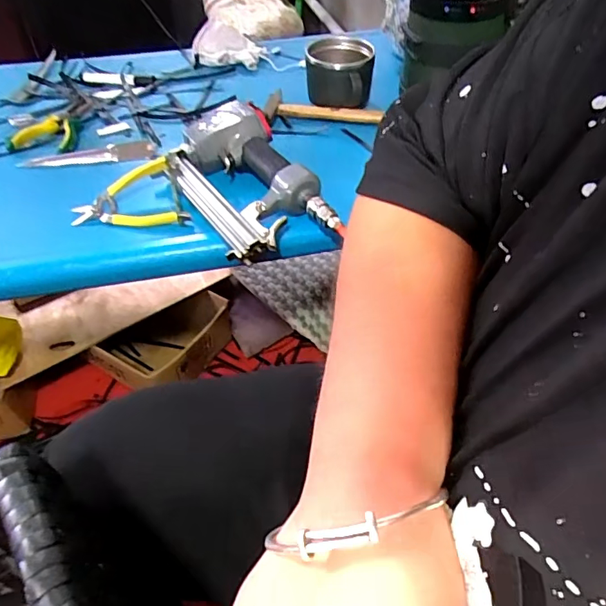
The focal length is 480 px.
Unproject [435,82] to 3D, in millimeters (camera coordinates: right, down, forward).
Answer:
(77, -128, 276)

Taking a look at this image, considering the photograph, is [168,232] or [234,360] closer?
[168,232]

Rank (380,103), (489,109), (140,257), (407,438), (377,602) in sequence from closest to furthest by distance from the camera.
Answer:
(377,602)
(407,438)
(489,109)
(140,257)
(380,103)

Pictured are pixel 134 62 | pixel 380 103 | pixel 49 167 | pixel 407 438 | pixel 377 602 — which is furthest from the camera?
pixel 134 62

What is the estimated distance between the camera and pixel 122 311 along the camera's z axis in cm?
100.5

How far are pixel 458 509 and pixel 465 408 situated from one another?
0.125 feet

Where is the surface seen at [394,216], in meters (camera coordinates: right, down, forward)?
(0.050, -0.047, 0.259)

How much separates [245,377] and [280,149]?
0.419m

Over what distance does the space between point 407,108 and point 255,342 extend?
0.820 meters

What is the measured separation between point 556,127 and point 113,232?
503 mm

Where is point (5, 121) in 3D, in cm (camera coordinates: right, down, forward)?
(-46.4, -28.4, 75.6)

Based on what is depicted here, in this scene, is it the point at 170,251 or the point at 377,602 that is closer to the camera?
the point at 377,602

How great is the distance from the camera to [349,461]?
0.592 ft

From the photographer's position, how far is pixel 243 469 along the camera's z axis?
369 mm

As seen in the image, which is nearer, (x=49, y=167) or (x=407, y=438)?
(x=407, y=438)

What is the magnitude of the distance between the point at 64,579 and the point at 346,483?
0.136 metres

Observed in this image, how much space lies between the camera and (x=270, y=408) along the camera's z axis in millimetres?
398

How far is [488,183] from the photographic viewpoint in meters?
0.235

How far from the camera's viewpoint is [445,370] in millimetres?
200

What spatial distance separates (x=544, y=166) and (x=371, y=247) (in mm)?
90

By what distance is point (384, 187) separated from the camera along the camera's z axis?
0.903 ft

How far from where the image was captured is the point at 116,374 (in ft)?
3.131

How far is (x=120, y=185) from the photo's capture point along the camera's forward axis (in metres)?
0.597
